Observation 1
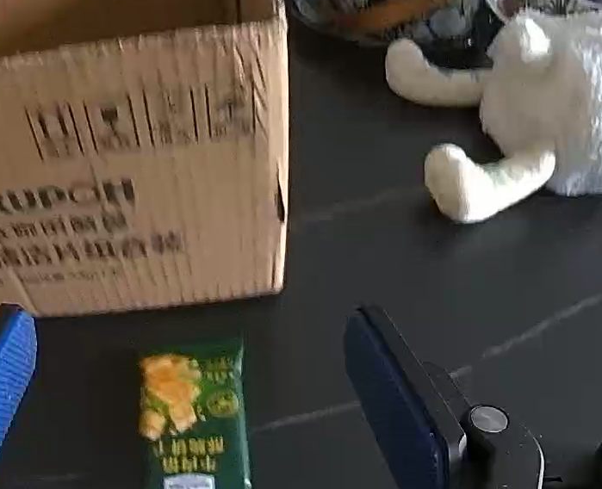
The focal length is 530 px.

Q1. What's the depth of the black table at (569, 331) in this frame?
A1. 27.3 cm.

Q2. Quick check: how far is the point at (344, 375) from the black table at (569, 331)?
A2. 13.3 cm.

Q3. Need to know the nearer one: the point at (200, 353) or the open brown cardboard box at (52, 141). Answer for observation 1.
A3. The open brown cardboard box at (52, 141).

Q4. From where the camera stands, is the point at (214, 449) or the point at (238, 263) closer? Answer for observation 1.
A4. The point at (214, 449).

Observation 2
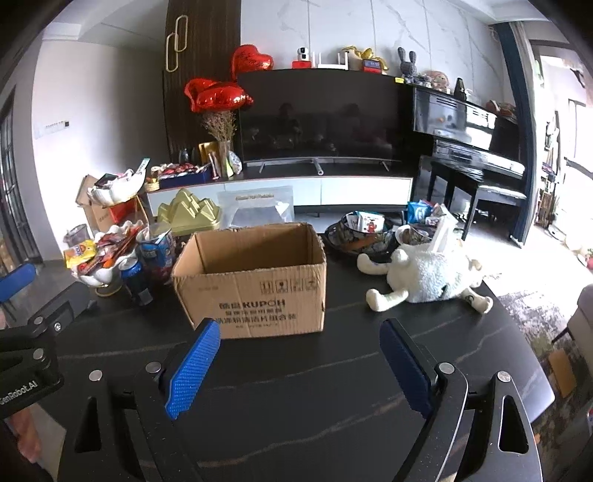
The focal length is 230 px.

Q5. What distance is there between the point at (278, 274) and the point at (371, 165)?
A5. 163.1 cm.

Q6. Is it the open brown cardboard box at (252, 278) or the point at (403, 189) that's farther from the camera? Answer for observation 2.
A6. The point at (403, 189).

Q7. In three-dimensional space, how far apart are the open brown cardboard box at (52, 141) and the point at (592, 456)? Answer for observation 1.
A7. 18.7 cm.

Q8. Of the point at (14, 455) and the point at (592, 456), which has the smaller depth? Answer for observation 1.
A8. The point at (592, 456).

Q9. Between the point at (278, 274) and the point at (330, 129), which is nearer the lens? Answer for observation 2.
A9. The point at (278, 274).

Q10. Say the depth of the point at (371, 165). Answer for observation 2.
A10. 164.2 cm.

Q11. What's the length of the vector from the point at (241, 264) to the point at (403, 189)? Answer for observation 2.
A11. 140.2 cm.

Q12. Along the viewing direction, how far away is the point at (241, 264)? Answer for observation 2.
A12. 46.5 cm.

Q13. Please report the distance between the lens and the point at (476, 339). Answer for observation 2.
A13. 34.1 cm.

